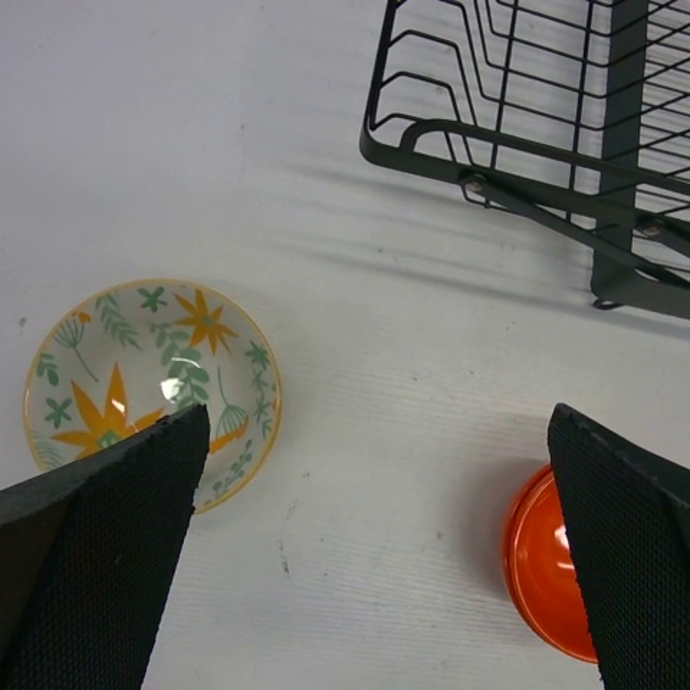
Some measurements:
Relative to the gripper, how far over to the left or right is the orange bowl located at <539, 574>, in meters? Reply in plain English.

The lateral offset of the orange bowl located at <539, 574> from the gripper fingertips is 0.088 m to the right.

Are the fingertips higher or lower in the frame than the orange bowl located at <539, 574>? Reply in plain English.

The fingertips are higher in the frame.

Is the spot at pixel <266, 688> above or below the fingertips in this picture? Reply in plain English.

The spot at pixel <266, 688> appears below the fingertips in the picture.

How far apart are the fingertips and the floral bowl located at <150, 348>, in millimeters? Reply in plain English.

The separation between the fingertips and the floral bowl located at <150, 348> measures 218 mm.

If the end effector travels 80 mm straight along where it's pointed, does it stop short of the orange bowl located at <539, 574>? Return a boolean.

false

